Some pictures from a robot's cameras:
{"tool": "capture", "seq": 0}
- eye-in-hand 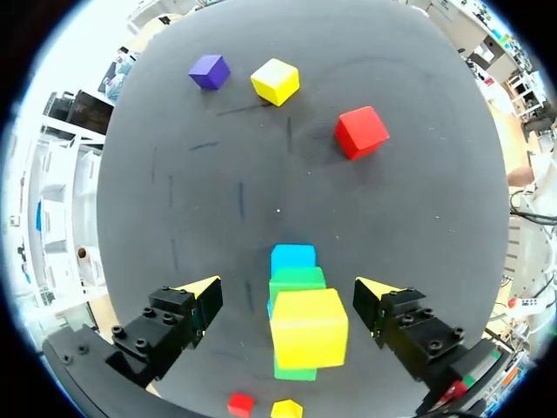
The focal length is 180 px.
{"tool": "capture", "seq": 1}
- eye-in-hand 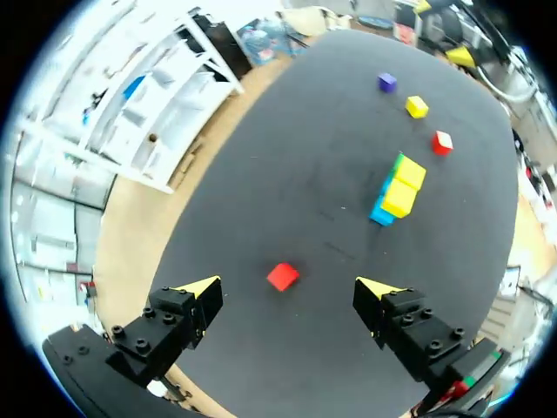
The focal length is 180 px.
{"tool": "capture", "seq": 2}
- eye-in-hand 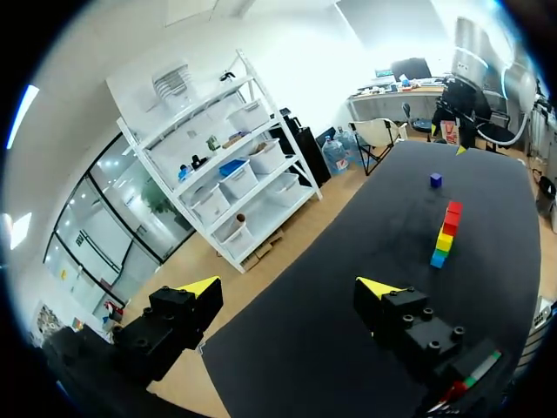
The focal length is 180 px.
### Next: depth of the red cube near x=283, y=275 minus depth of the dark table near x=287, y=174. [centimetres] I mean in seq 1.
-6.2

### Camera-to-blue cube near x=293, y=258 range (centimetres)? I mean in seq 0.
12.1

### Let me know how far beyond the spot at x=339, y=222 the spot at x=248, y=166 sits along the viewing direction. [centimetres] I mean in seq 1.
6.3

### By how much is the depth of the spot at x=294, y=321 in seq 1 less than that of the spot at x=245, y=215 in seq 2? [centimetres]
175.8

